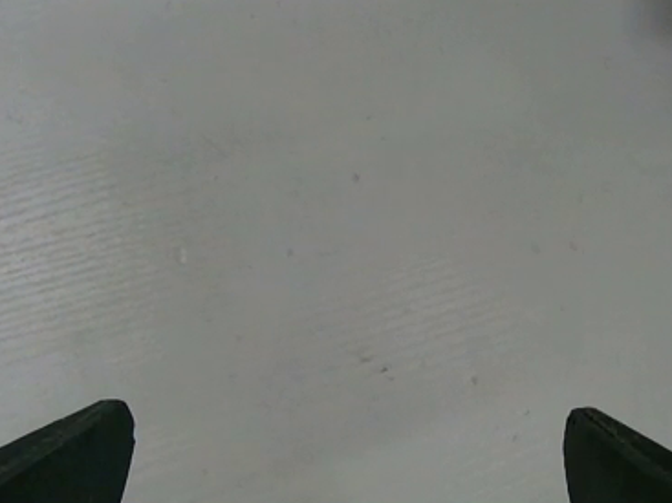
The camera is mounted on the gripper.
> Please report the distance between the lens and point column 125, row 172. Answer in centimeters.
25.4 cm.
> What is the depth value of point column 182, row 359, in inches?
9.5 in.
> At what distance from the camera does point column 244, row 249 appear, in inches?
10.1 in.
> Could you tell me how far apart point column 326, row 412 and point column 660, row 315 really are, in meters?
0.146 m.
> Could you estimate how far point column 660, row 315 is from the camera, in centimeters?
28.7 cm.
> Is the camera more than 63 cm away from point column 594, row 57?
No.
